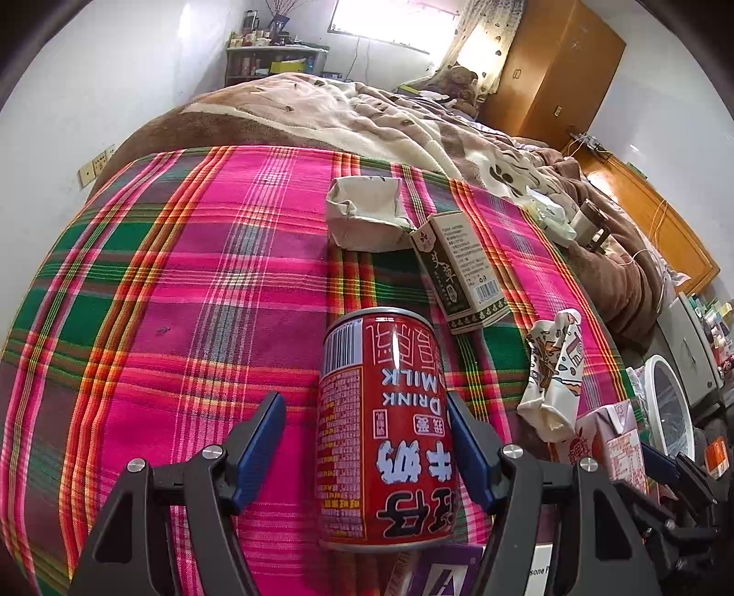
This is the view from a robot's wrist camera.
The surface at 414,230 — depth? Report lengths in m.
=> Around 0.171m
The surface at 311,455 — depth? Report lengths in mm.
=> Around 113mm
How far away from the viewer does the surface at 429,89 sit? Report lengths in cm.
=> Around 168.1cm
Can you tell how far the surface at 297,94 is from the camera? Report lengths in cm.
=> Around 60.0cm
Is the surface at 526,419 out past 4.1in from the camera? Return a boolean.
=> True
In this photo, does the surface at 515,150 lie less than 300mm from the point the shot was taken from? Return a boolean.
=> False
